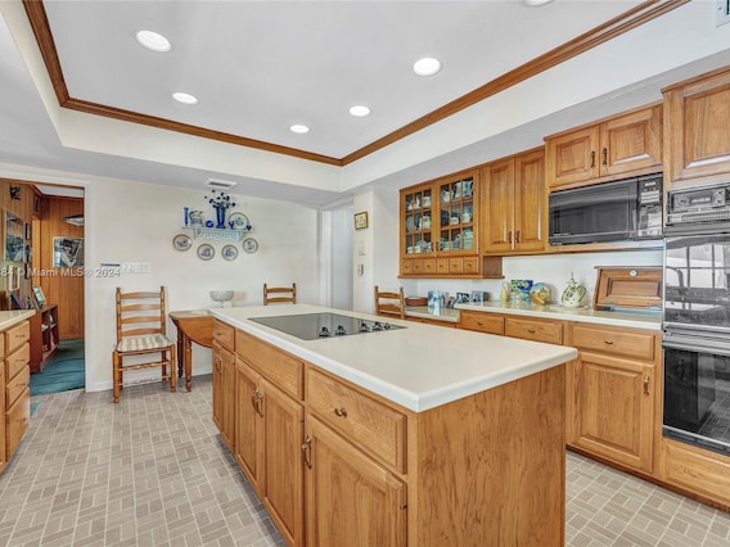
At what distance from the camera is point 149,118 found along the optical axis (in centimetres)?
287

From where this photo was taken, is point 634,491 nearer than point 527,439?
No

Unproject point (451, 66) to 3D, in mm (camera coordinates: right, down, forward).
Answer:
(512, -1224, 2130)

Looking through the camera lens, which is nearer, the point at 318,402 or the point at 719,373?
the point at 318,402

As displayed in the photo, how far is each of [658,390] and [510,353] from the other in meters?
1.32

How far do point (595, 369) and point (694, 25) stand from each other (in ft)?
5.66

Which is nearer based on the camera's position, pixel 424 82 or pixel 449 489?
pixel 449 489

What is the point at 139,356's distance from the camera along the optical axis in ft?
12.3

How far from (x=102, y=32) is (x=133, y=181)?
6.91 ft

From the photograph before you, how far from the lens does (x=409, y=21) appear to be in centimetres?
176

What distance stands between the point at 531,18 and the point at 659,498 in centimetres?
247

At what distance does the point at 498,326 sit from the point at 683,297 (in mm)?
1091

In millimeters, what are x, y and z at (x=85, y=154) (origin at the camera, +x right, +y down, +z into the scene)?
(-2174, -923, 2815)

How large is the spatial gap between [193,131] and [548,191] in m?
2.87

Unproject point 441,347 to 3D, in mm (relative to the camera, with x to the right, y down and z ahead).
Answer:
(270, 262, 1276)

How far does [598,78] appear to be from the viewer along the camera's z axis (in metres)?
1.86

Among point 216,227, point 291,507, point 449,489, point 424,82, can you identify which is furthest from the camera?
point 216,227

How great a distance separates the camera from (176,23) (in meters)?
1.78

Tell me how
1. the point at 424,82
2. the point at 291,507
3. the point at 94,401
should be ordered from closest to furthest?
the point at 291,507 → the point at 424,82 → the point at 94,401

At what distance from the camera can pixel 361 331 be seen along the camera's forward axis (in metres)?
1.58

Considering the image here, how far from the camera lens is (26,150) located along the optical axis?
9.12ft

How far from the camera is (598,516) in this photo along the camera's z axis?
1.71m

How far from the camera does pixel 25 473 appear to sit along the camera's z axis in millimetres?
2086
